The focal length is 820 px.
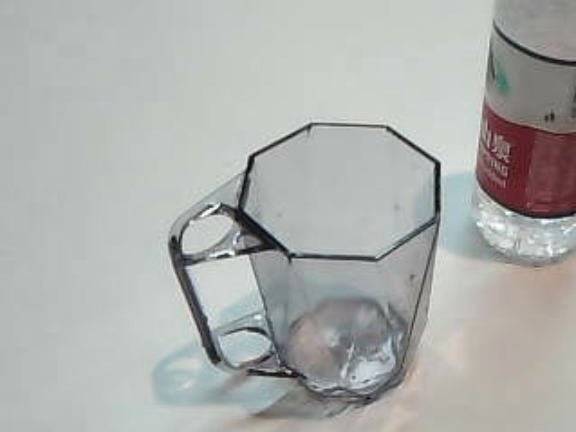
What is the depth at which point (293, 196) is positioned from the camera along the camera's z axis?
341 mm

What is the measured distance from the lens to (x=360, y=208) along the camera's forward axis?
355 millimetres

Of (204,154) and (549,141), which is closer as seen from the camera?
(549,141)

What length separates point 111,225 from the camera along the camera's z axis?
1.500ft

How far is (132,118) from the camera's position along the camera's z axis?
52.4 cm

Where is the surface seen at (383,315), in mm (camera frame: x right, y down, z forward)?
(38, 40, 326)

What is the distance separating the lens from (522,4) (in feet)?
1.055

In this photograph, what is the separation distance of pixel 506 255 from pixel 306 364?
0.132 m

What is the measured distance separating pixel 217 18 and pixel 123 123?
12.8 centimetres

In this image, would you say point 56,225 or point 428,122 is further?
point 428,122

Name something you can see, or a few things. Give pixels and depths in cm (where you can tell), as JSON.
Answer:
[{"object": "water", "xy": [566, 20]}, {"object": "mug", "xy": [324, 261], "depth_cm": 29.5}]

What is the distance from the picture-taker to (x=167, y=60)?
0.569 m

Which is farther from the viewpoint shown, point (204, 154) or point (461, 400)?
point (204, 154)

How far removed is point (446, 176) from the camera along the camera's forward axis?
465 millimetres

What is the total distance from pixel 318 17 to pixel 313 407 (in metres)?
0.327

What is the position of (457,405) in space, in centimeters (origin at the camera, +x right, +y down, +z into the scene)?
(7.5, 8.4, 35.6)

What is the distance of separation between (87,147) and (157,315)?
14.3 cm

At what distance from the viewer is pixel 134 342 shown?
0.398 metres
